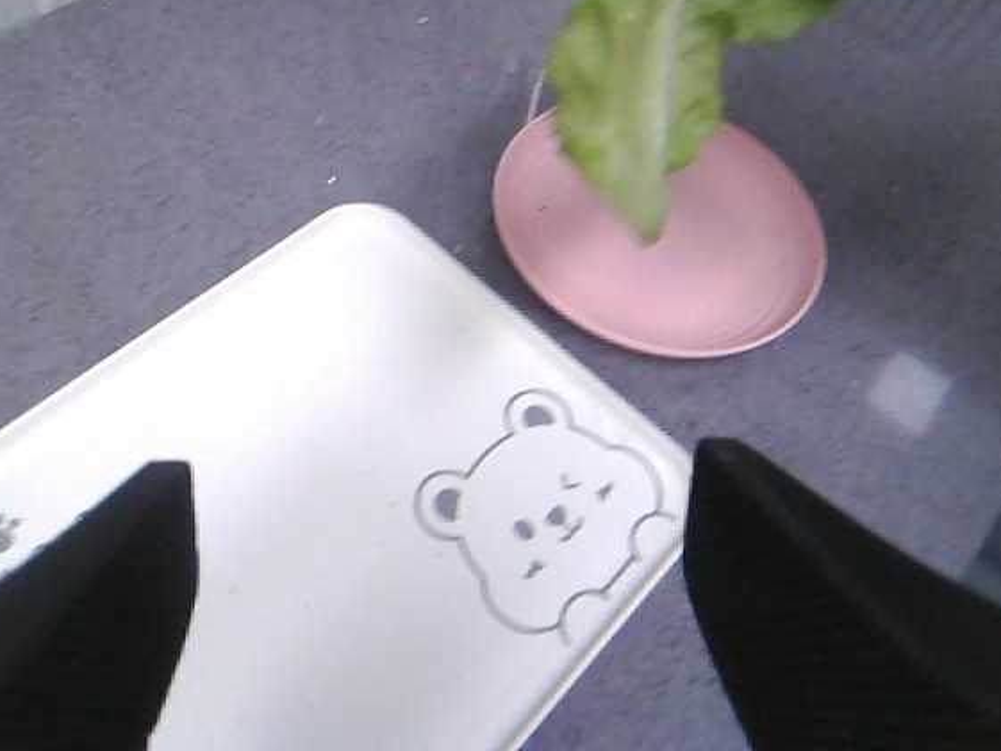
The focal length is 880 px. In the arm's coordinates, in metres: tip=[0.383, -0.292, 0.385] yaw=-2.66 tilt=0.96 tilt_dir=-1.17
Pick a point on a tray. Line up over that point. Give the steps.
Tray: pixel (245, 450)
Where the gripper would land: (344, 749)
Offset right in the picture ~ -0.057 m
Offset up in the picture ~ 0.133 m
Picture right, in the arm's axes = (cos(yaw), sin(yaw)) = (cos(-2.66), sin(-2.66)) = (-0.886, -0.463)
Picture up, in the arm's axes = (-sin(yaw), cos(yaw)) = (0.463, -0.886)
Move = offset right * picture right + offset up * picture up = -0.057 * (-0.886, -0.463) + 0.133 * (0.463, -0.886) = (0.112, -0.091) m
Target = tip + move = (0.383, -0.292) + (0.112, -0.091) = (0.495, -0.383) m
Length of the move = sqrt(0.112**2 + (-0.091)**2) = 0.144 m
Lined up before the move (within 0.02 m)? 0.144 >= 0.02, so no
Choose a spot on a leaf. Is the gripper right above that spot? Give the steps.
Leaf: pixel (653, 56)
Where the gripper would land: (344, 749)
Offset right in the picture ~ 0.089 m
Offset up in the picture ~ 0.196 m
Picture right, in the arm's axes = (cos(yaw), sin(yaw)) = (cos(-2.66), sin(-2.66)) = (-0.886, -0.463)
Picture up, in the arm's axes = (-sin(yaw), cos(yaw)) = (0.463, -0.886)
Move = offset right * picture right + offset up * picture up = 0.089 * (-0.886, -0.463) + 0.196 * (0.463, -0.886) = (0.012, -0.215) m
Target = tip + move = (0.383, -0.292) + (0.012, -0.215) = (0.395, -0.507) m
Length of the move = sqrt(0.012**2 + (-0.215)**2) = 0.215 m
Lined up (within 0.02 m)? 0.215 >= 0.02, so no
